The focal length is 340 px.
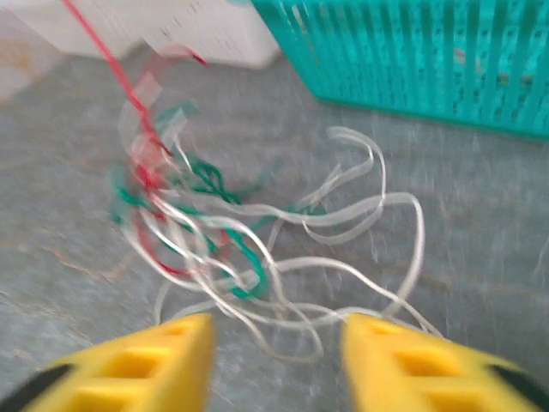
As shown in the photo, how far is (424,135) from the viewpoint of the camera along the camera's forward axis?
228 mm

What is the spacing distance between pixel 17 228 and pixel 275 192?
0.809ft

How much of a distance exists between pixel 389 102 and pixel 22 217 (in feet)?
1.11

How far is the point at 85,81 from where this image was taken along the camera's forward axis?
482 mm

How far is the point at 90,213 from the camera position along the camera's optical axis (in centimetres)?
28.4

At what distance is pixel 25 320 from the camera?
0.756 feet

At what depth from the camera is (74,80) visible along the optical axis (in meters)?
0.50

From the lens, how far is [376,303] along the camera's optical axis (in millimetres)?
169

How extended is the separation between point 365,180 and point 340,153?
33 mm

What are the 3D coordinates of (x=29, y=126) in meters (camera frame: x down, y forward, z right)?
(-0.102, 0.440, -0.330)

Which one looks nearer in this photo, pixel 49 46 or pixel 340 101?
pixel 340 101

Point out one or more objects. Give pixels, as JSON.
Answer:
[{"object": "tangled cables", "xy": [232, 233]}]

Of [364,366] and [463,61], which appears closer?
[364,366]

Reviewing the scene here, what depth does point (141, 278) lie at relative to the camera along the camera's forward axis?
223 millimetres

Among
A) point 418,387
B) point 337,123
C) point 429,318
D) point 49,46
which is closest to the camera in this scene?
point 418,387

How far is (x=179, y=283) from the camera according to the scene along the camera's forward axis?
8.34 inches

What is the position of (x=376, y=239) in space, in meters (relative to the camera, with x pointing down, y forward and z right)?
(0.020, 0.191, 0.056)

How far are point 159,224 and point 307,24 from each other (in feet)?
0.56
